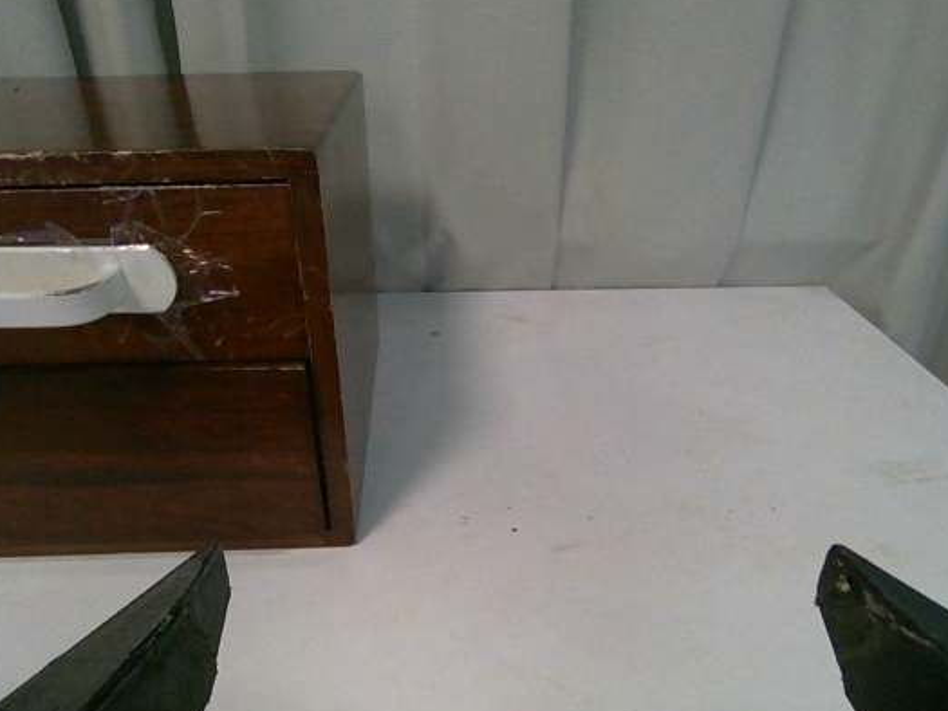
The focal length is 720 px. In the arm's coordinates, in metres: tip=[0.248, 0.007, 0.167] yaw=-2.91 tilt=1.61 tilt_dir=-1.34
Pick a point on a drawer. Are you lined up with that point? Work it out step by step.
Drawer: at (138, 455)
Spot straight below the gripper: below the image
Gap right in the image ≈ -0.165 m
Gap up in the image ≈ 0.222 m
Image right, in the arm's axes = (cos(yaw), sin(yaw)) = (cos(-2.91), sin(-2.91)) = (-0.973, -0.230)
Image up, in the arm's axes = (-sin(yaw), cos(yaw)) = (0.230, -0.973)
Move = gap right × image right + gap up × image up = -0.165 × (-0.973, -0.230) + 0.222 × (0.230, -0.973) = (0.212, -0.178) m
Goal = tip + move = (0.248, 0.007) + (0.212, -0.178) = (0.460, -0.171) m
Distance to move = √(0.212² + (-0.178)²) = 0.277 m
Lined up (within 0.02 m)? 0.277 ≥ 0.02, so no
